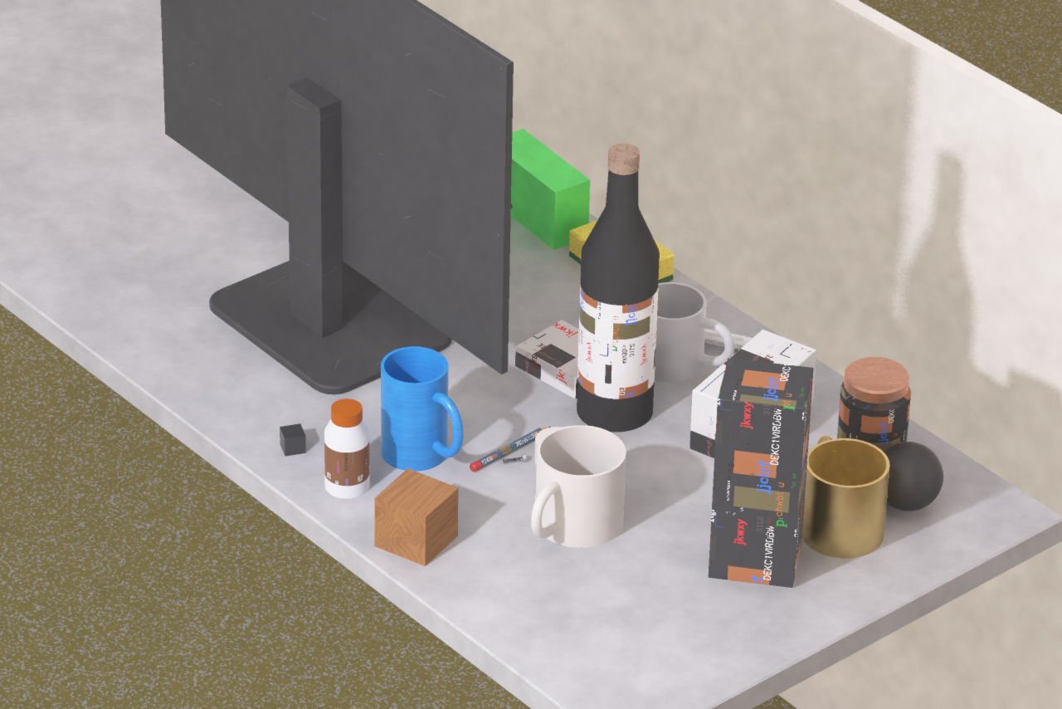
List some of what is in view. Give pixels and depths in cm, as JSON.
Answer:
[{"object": "ball", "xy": [913, 476], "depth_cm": 408.1}, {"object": "bottle", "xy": [347, 451], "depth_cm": 409.2}]

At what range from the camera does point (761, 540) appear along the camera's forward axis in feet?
13.105

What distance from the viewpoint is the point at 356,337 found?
4.335m

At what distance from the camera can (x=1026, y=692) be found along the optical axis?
15.895 feet

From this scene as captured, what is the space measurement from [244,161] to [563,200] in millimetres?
340

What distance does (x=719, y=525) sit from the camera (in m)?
3.993

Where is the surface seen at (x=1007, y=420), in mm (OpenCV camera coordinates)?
(523, 72, 4696)

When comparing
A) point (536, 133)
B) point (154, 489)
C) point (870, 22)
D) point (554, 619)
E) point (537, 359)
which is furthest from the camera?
point (154, 489)

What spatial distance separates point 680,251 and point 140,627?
33.36 inches

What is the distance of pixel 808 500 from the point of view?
159.43 inches

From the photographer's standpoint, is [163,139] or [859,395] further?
[163,139]

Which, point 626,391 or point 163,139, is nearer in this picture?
point 626,391

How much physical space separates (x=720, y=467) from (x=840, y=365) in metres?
0.960

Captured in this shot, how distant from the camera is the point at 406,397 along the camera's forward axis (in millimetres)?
4114

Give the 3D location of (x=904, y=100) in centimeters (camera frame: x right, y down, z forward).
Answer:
(40.5, -27.5, 463.7)

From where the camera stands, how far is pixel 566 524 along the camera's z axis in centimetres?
405.3

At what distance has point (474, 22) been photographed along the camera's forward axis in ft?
17.129

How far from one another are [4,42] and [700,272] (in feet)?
2.823
